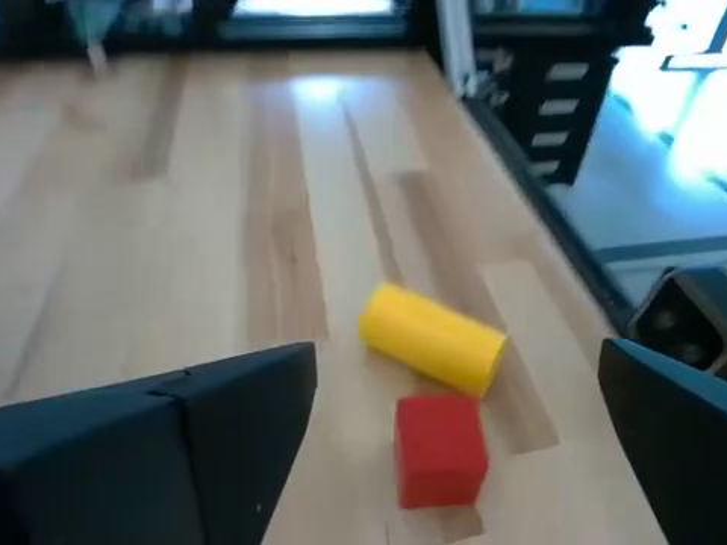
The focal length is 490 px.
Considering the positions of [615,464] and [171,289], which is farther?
[171,289]

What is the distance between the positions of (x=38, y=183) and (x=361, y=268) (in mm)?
219

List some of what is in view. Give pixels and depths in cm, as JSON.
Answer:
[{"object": "cube", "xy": [439, 445], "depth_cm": 16.4}, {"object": "cylinder", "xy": [432, 339], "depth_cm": 20.3}]

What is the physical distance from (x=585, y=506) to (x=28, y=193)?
0.354 metres

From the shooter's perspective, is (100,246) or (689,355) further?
(100,246)

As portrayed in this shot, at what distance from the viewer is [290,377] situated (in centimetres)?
9.2

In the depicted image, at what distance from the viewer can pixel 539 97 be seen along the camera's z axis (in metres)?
0.553

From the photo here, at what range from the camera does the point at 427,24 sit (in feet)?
1.627

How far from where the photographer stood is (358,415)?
0.683 ft

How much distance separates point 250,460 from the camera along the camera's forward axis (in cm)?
7.7

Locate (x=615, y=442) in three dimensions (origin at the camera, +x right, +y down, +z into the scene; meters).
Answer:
(0.107, 0.072, 0.196)

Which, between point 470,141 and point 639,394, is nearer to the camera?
point 639,394

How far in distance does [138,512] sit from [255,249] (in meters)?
0.241

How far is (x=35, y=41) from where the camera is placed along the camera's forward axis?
461 millimetres

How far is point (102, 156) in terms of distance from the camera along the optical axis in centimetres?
35.7

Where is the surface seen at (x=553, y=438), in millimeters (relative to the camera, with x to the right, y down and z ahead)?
(80, 70, 198)

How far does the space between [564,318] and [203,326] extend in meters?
0.181

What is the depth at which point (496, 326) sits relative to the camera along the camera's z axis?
0.799ft
